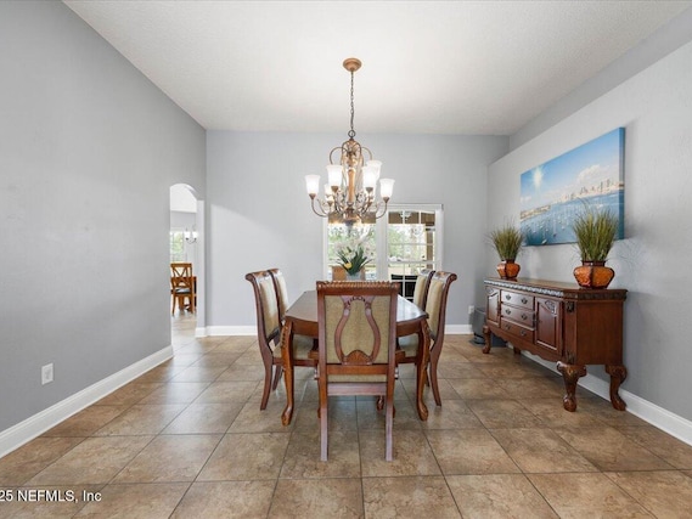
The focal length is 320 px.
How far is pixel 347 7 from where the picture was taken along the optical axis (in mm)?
2227

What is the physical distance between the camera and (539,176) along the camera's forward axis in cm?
341

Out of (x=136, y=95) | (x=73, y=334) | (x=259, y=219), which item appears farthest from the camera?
(x=259, y=219)

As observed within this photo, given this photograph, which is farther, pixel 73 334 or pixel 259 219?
pixel 259 219

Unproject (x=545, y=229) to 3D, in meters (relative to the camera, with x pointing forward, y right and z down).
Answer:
(3.31, 2.09, -0.32)

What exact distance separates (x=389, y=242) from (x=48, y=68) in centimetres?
379

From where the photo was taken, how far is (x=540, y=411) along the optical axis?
233 cm

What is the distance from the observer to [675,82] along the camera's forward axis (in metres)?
2.03

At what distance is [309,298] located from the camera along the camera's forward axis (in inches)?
118

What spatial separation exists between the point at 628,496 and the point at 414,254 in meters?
3.51

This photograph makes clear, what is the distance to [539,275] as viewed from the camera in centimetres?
348

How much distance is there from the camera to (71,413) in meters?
2.36

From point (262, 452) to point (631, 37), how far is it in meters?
3.97

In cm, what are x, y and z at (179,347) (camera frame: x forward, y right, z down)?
(413, -208, 110)

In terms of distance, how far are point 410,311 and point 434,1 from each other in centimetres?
212

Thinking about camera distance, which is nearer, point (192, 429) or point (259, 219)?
point (192, 429)

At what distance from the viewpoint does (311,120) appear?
4.20m

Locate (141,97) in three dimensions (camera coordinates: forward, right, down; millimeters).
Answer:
(3205, -1969, -1566)

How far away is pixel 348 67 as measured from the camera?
2.87 meters

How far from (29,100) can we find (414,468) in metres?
3.15

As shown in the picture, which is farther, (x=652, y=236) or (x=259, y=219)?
(x=259, y=219)

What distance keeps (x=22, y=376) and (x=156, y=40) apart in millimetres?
2592

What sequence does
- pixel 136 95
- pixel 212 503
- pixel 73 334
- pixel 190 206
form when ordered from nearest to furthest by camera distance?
pixel 212 503
pixel 73 334
pixel 136 95
pixel 190 206
